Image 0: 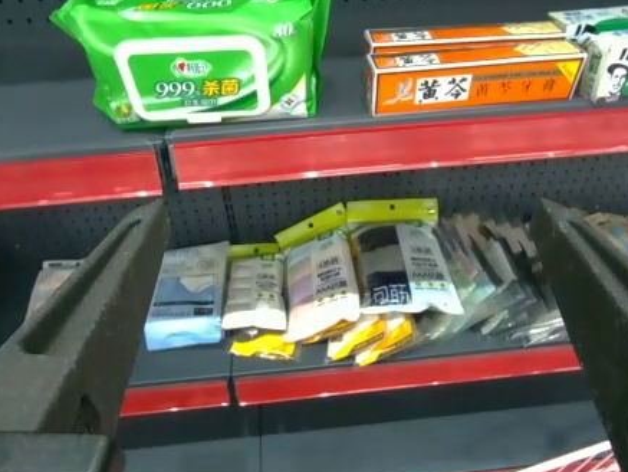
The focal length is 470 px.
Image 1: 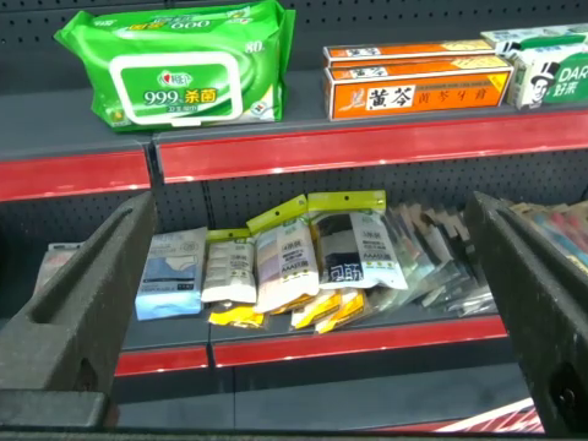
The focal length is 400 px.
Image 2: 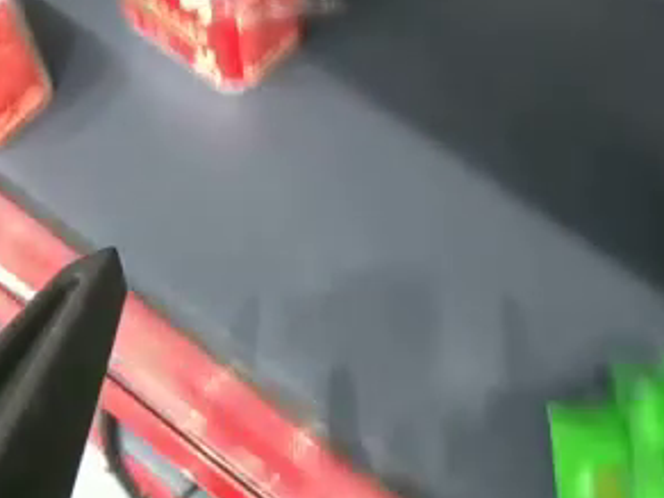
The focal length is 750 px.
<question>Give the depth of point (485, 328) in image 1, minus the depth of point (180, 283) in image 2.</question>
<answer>0.426 metres</answer>
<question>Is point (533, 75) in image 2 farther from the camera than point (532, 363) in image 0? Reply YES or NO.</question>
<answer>NO</answer>
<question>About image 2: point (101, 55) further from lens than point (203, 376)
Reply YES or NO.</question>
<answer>YES</answer>
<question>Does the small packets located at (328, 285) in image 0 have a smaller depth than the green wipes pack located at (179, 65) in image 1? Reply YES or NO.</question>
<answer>NO</answer>
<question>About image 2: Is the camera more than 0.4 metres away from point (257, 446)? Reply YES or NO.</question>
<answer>NO</answer>
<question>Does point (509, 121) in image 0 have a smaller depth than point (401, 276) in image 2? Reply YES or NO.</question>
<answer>NO</answer>
